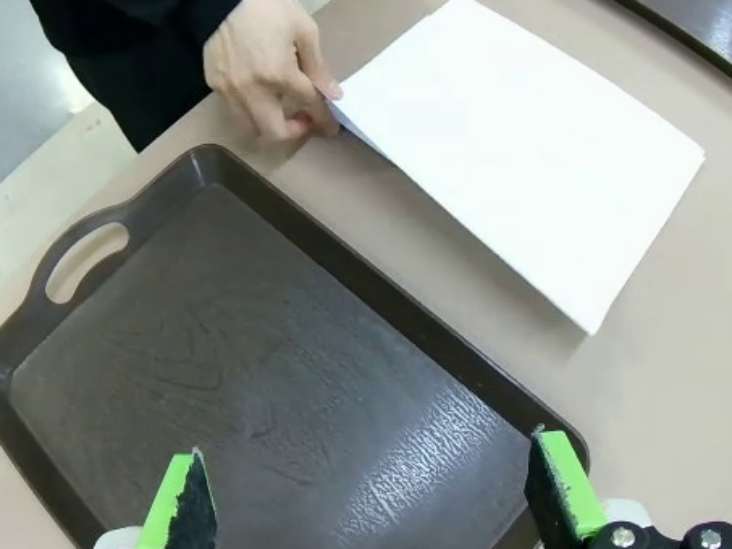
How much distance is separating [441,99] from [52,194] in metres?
1.359

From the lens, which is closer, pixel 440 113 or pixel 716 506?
pixel 716 506

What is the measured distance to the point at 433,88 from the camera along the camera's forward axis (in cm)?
51.2

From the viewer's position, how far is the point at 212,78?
0.431 metres

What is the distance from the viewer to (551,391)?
0.403 m

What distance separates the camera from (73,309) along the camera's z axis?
42.5 cm

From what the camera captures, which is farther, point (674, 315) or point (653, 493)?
point (674, 315)

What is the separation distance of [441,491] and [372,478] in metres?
0.048

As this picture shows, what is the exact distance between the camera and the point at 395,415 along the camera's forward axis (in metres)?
0.393

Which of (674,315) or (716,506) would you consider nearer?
(716,506)

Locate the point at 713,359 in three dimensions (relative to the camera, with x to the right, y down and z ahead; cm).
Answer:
(27.9, 6.8, 40.9)

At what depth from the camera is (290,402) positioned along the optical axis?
39.7cm

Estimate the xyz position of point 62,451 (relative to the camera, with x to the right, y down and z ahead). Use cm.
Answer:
(-22.5, 13.3, 38.1)

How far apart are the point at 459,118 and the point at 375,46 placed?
115 mm

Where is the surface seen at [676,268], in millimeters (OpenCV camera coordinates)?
(258, -4, 440)

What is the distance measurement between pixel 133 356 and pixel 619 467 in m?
0.367

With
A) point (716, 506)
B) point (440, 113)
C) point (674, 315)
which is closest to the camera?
point (716, 506)

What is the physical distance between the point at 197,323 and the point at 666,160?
0.430 m

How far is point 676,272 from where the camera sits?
439 mm

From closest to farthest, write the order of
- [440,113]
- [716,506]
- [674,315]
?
1. [716,506]
2. [674,315]
3. [440,113]

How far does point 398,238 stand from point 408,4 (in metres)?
0.273

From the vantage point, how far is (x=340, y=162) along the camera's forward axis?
480mm

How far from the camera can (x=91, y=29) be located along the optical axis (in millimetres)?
545
